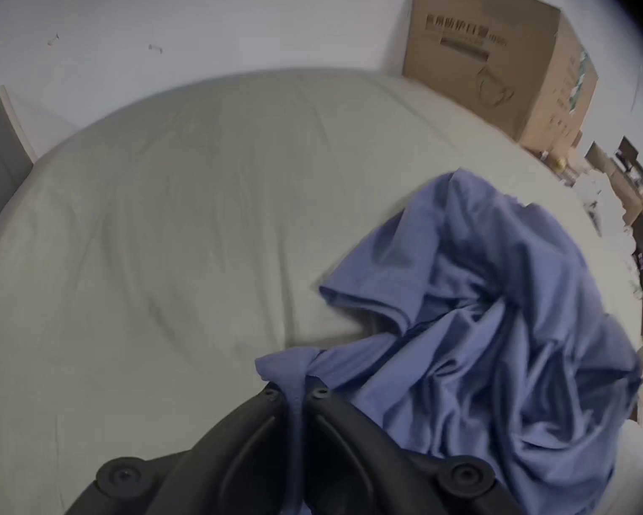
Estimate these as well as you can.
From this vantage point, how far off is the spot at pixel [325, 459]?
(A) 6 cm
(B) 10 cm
(A)
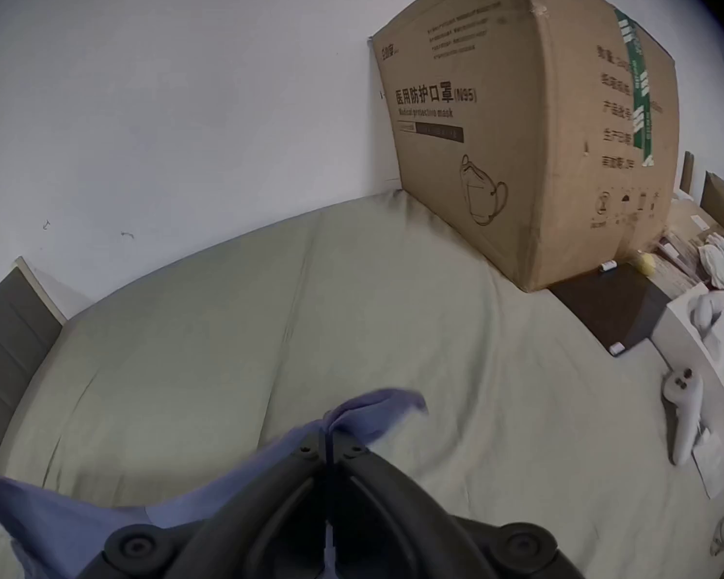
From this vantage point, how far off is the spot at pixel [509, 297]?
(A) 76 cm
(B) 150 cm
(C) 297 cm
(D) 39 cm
(D)
